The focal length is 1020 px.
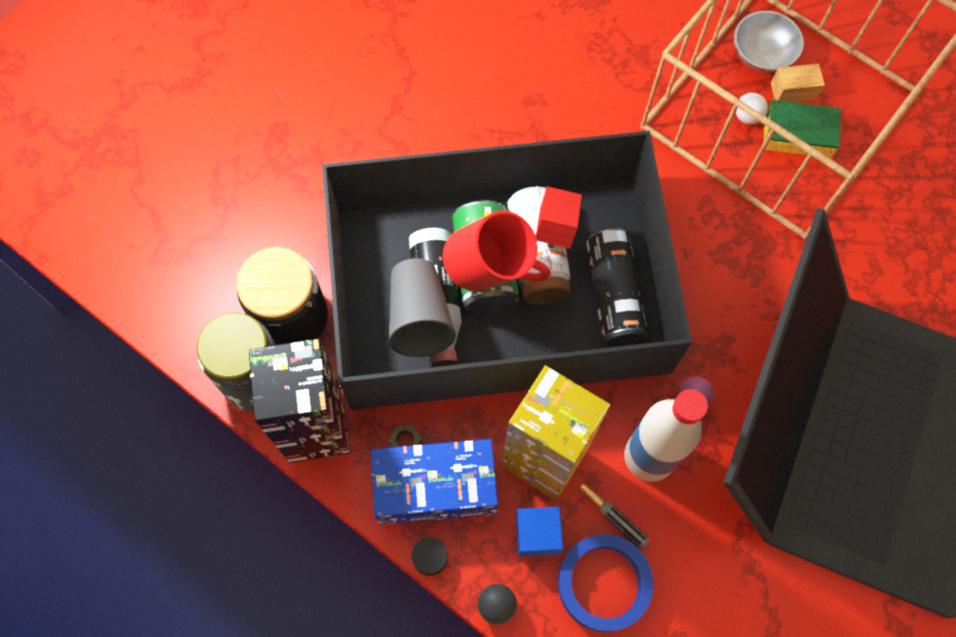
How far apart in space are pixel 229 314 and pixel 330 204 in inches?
6.93

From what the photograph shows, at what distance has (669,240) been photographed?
3.727ft

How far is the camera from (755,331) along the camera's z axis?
1228 millimetres

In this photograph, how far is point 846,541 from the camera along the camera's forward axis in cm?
113.3

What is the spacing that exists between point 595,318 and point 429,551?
0.340 m

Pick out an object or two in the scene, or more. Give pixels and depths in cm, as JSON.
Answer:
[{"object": "block", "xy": [798, 83], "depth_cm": 130.4}, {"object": "screwdriver", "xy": [617, 519], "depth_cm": 113.7}]

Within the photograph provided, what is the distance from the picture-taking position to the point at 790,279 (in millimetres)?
1251

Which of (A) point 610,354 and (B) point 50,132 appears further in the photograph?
(B) point 50,132

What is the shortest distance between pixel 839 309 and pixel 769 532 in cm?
28.1

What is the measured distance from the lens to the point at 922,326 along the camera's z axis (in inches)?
47.99

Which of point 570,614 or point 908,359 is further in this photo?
point 908,359

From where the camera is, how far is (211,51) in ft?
4.439

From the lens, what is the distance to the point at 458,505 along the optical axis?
1093 mm

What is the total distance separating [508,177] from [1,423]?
1.161 metres

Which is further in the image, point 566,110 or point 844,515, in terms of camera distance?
point 566,110

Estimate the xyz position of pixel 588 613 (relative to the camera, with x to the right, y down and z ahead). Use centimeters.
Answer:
(11.8, 31.6, 109.4)

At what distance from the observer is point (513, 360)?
1.088m

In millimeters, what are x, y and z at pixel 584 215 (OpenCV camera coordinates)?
(132, -129, 1274)
